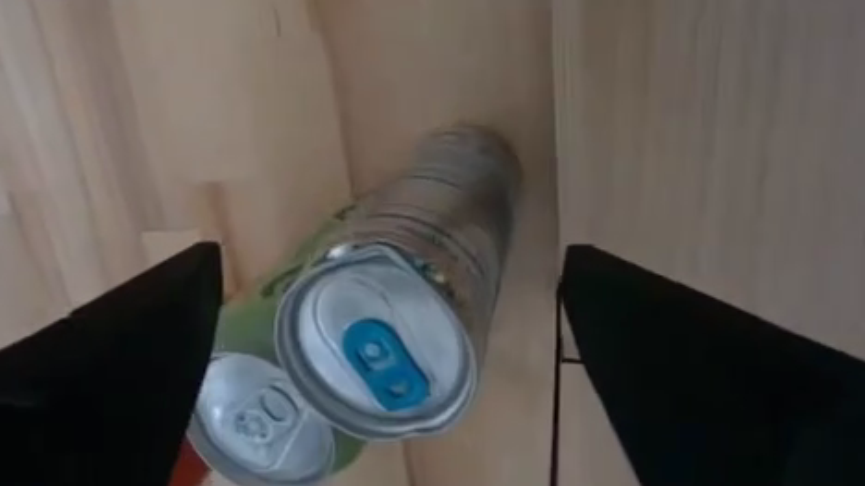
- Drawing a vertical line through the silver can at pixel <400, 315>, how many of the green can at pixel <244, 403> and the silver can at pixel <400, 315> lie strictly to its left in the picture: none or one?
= one
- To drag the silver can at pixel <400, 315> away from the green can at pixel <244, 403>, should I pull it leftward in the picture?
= no
